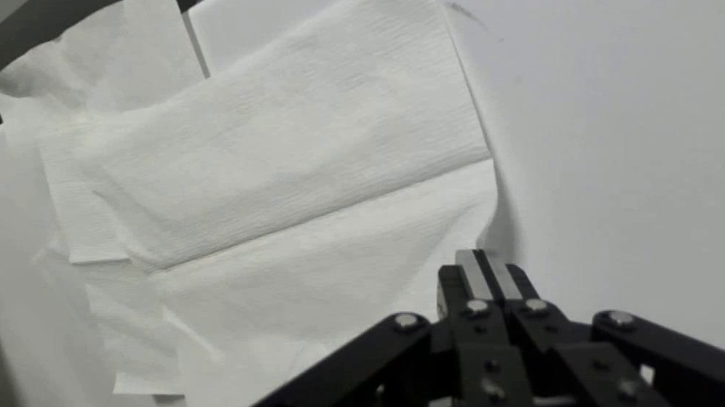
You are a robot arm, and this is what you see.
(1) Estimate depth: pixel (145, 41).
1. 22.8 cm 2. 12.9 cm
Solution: 1.
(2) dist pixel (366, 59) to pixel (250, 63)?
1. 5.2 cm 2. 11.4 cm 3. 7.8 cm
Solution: 1.
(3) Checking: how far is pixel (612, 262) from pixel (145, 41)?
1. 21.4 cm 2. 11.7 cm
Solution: 1.
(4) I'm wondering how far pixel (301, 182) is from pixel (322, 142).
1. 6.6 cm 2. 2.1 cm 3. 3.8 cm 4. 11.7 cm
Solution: 2.
